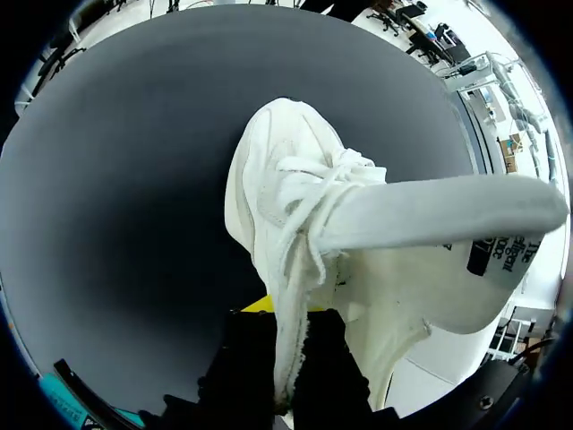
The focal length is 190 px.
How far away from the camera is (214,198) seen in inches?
6.16

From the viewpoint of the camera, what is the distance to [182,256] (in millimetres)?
146

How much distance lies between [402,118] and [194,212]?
0.334m

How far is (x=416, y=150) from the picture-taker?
243mm

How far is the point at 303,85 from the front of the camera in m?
0.188

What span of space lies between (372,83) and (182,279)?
37.0cm

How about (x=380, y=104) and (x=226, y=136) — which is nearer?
(x=226, y=136)

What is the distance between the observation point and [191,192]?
0.495 feet

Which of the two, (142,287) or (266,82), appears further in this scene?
(266,82)

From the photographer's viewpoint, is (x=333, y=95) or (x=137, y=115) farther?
(x=333, y=95)

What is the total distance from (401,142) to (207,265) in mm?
302

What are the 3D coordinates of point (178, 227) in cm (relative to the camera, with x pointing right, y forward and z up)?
(-9.2, 14.7, -0.6)

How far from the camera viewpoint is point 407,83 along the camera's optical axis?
10.53 inches

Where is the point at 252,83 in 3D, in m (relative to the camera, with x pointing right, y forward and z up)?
(-0.035, 0.170, 0.153)

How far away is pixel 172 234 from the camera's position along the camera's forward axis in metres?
0.145

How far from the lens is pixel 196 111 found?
0.154 meters

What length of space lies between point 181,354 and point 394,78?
1.804 feet
